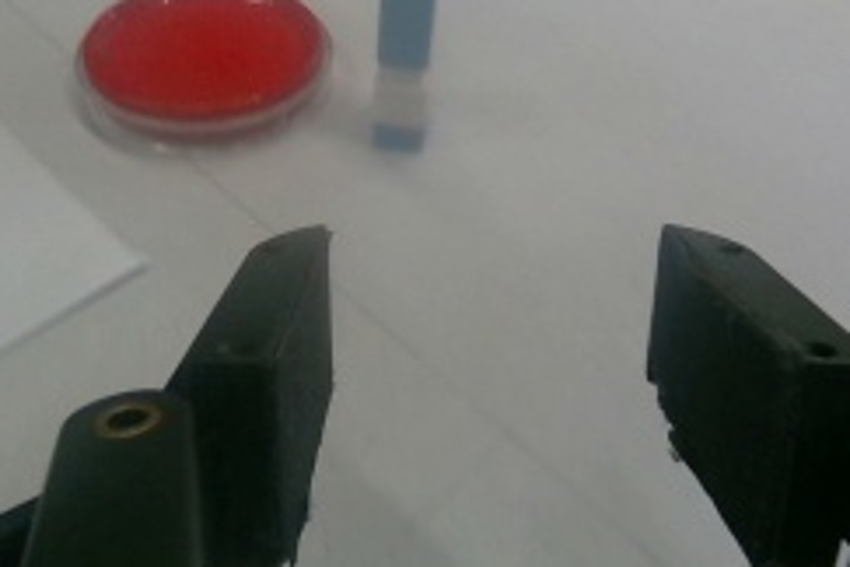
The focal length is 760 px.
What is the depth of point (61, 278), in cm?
19.4
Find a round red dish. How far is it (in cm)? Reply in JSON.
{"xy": [208, 50], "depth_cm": 24.4}
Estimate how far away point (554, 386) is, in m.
0.18
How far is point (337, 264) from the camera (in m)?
0.20
